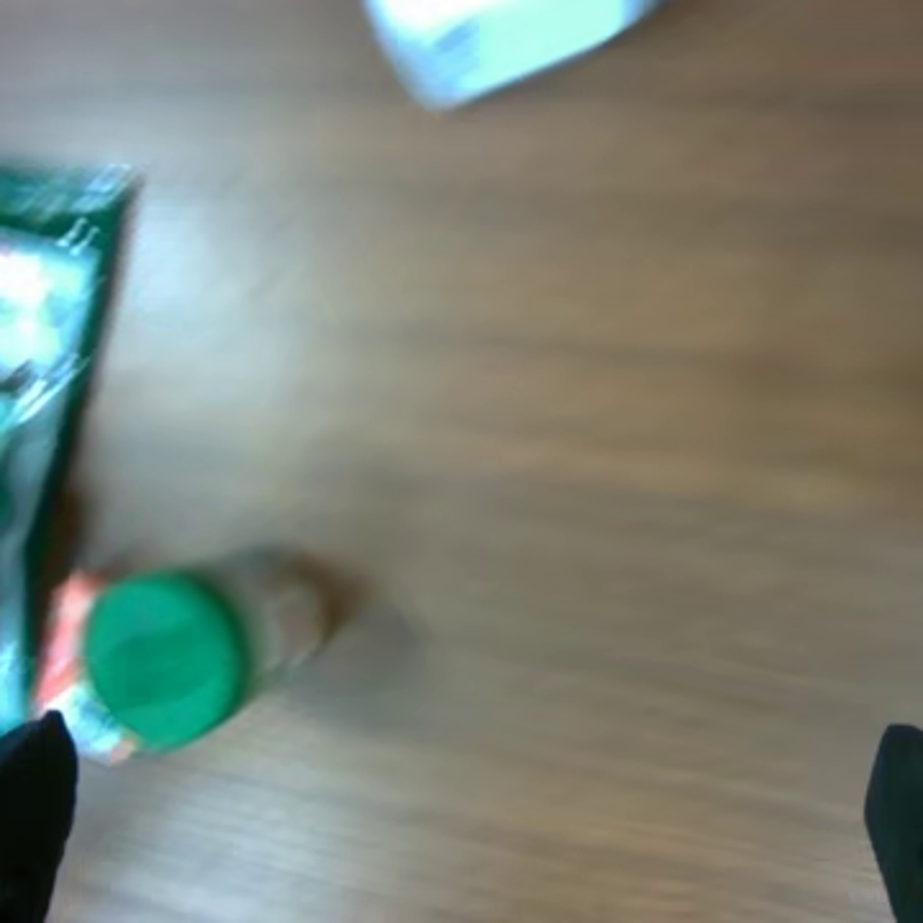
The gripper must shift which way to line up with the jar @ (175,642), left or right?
Left
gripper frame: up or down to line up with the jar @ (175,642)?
Down
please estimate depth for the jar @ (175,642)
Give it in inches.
11.7 inches
